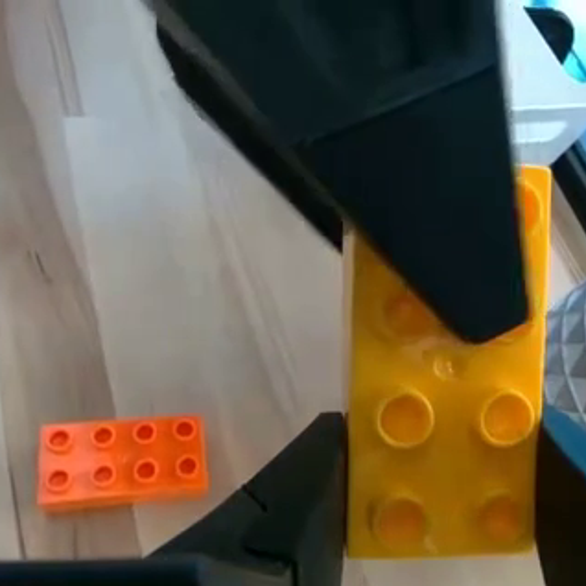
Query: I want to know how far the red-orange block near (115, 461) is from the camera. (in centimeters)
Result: Looks like 24.1 centimeters.
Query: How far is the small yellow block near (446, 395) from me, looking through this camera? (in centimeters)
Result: Roughly 9.2 centimeters from the viewpoint.
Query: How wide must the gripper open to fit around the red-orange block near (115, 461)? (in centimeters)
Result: It's about 3.4 centimeters across.
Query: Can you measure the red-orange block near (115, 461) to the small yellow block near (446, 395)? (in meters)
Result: I get 0.194 meters.
